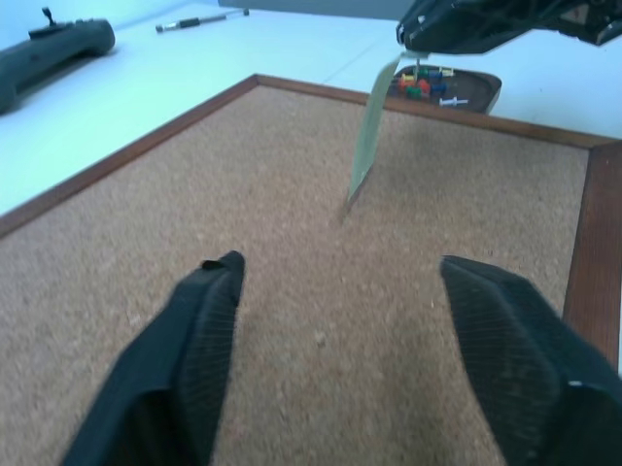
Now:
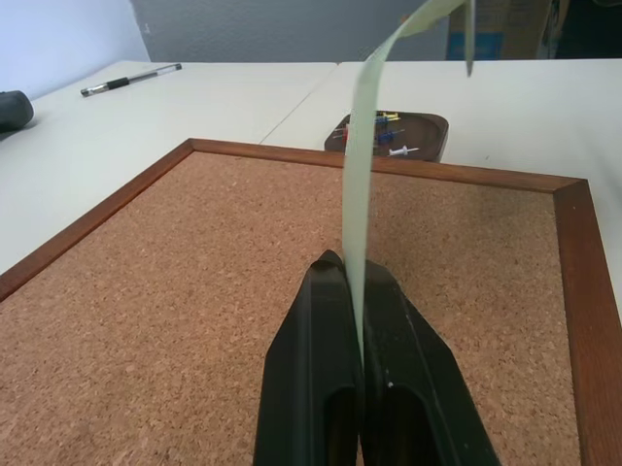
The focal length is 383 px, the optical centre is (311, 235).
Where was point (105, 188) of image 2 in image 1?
[178, 109]
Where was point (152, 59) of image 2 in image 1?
[220, 4]
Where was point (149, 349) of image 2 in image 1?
[215, 225]
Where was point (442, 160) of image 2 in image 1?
[490, 113]
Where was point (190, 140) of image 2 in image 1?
[255, 75]
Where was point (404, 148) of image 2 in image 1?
[454, 99]
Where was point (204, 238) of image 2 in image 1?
[265, 152]
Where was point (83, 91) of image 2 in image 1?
[157, 27]
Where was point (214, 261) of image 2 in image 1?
[272, 170]
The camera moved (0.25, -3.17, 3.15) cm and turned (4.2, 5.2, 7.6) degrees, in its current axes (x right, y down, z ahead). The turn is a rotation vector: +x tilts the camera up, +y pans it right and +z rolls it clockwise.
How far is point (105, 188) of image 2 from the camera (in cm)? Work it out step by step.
Match in image 1: (178, 109)
Lens distortion: small
Corrected for the turn = (178, 109) rotated by (-4.2, -5.2, -7.6) degrees = (127, 156)
Parallax in y = 156 - 188 = -32 px
Pixels from centre = 156 - 235 = -79 px
Depth = (focal length * move down - pixels from centre * move ahead) / parallax = (383 * (-3.17) - (-79) * 3.15) / (-32) = (-1214.11 - (-248.85)) / (-32) = -965.26 / (-32) = 30.2 cm
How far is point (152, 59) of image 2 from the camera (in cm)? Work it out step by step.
Match in image 1: (220, 4)
Lens distortion: small
Corrected for the turn = (220, 4) rotated by (-4.2, -5.2, -7.6) degrees = (159, 51)
Parallax in y = 51 - 59 = -8 px, too small to triangulate
Estimated depth ~ 73.1 cm
